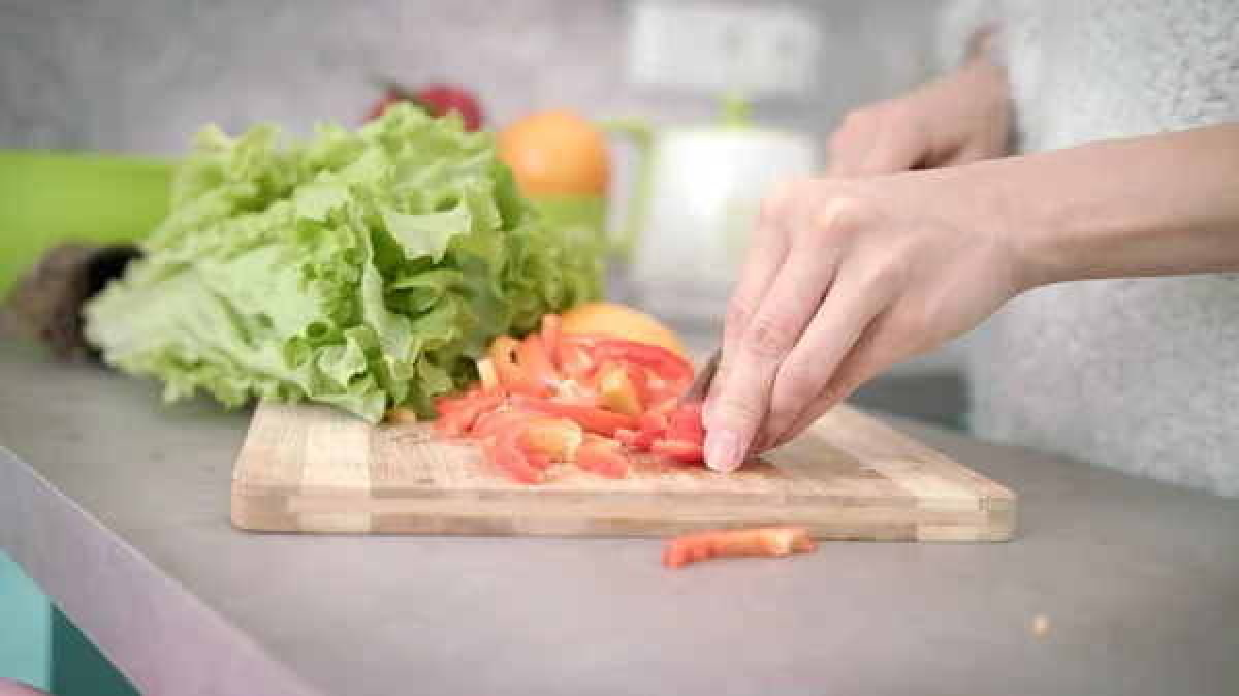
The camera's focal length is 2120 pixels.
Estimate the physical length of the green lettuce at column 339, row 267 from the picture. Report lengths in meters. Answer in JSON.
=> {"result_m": 0.267}
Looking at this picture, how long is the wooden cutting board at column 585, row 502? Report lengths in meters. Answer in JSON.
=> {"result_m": 0.337}
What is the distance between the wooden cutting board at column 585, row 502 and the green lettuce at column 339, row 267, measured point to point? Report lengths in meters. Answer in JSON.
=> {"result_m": 0.207}
